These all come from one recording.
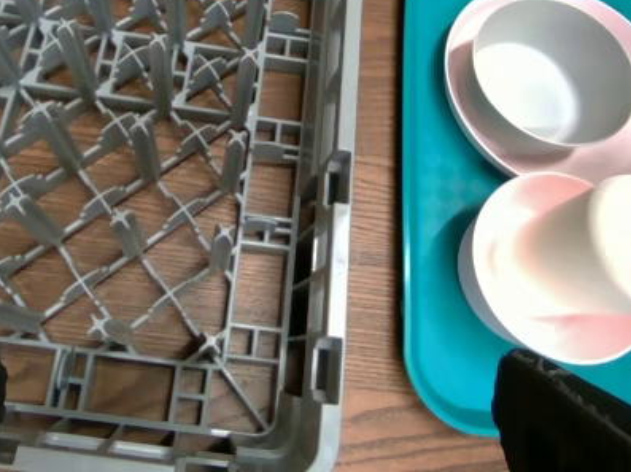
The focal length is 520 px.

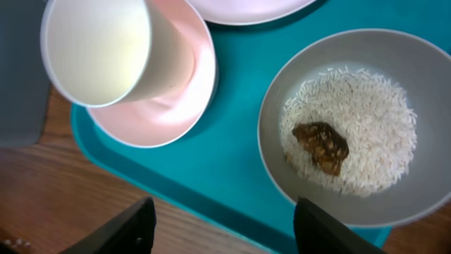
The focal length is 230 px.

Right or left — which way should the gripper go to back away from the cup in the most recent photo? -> right
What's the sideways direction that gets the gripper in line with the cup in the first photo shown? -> right
